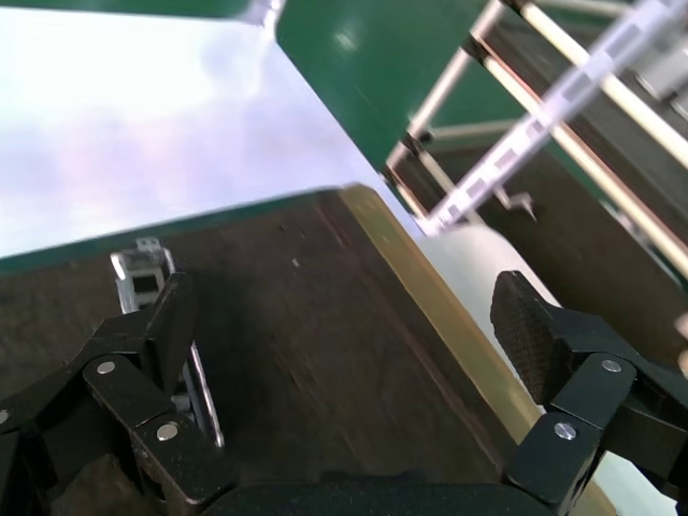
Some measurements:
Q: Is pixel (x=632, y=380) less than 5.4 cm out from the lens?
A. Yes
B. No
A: B.
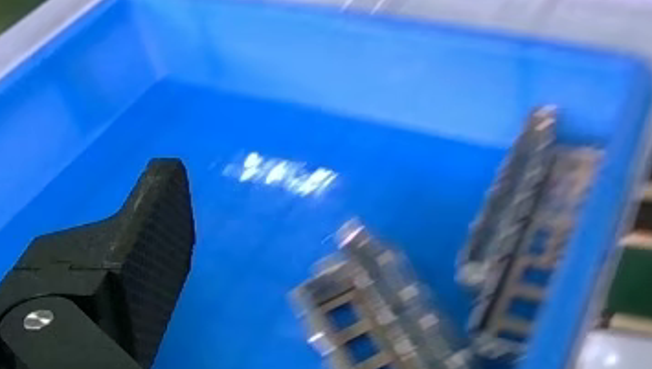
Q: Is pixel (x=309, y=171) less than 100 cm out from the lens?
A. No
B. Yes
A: B.
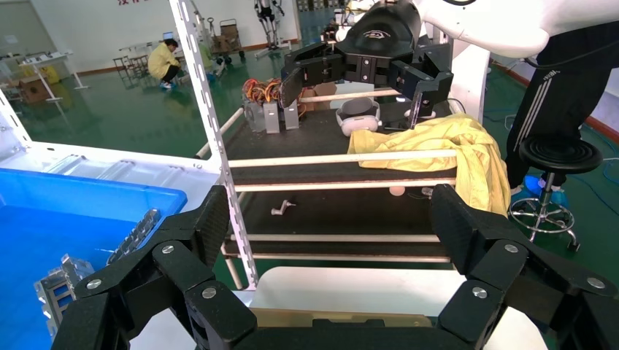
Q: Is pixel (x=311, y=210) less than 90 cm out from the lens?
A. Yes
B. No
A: B.
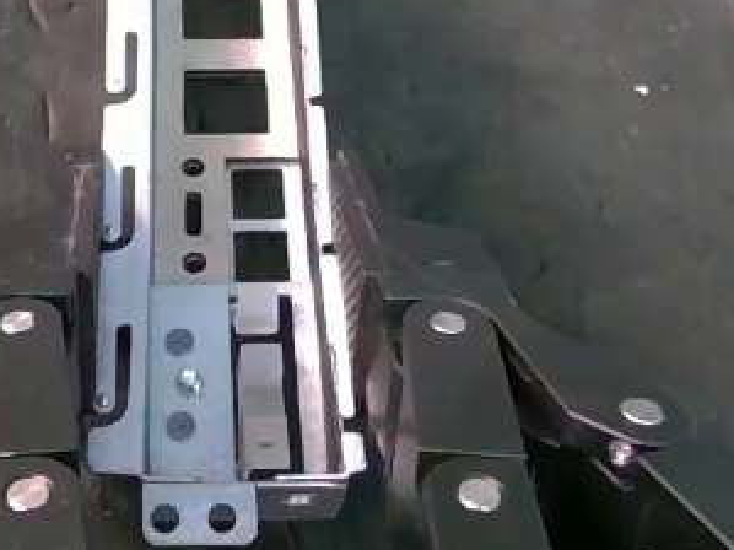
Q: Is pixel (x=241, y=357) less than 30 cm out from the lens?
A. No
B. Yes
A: B.
